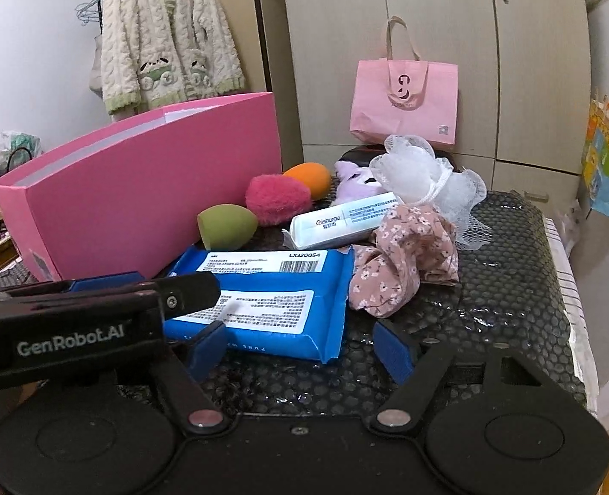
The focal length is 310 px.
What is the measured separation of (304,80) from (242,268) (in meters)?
1.00

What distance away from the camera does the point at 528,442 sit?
40 mm

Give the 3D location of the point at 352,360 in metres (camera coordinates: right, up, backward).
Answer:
(0.025, -0.058, -0.155)

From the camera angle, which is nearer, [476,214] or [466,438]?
[466,438]

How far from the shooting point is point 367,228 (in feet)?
0.68

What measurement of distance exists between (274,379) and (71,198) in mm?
164

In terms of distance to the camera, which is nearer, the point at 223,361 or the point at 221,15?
the point at 223,361

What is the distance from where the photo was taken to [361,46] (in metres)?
0.87

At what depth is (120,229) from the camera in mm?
199

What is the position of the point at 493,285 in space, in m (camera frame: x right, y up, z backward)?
(0.127, -0.025, -0.186)

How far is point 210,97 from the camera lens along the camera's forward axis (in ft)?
3.57

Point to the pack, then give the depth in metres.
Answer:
(279,300), 0.175 metres

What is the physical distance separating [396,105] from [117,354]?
93.0 cm

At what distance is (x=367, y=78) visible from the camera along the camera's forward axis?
2.808ft

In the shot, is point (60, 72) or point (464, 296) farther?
point (60, 72)

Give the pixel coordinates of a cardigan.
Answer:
[167,43]

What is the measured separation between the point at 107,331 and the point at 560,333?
0.23 meters

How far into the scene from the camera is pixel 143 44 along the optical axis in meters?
0.81

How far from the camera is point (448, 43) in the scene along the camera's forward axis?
756 millimetres
